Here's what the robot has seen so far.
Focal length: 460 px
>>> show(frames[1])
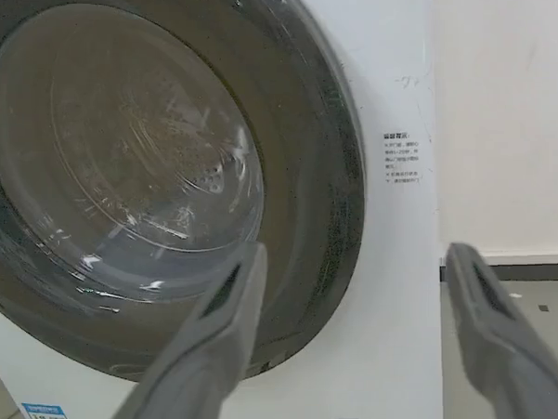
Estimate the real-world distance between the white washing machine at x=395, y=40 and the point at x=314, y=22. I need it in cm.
6.5

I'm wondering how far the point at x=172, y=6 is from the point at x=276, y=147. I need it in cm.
13.0

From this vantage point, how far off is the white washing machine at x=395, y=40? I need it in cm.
35.1

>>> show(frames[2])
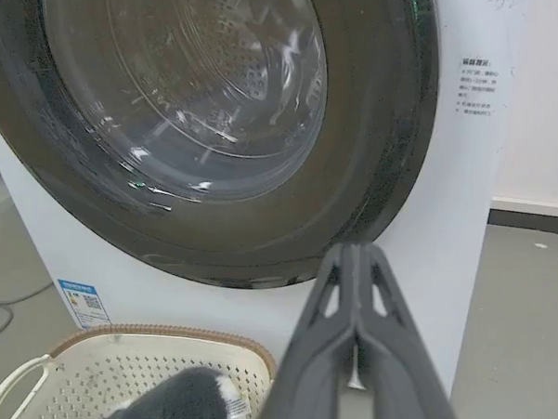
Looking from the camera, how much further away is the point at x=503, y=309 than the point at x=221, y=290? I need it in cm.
15.0

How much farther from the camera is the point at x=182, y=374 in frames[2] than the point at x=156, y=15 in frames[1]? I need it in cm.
19.8

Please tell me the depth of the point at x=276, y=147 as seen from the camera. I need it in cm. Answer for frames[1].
38.5

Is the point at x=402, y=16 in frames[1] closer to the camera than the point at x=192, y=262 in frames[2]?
yes

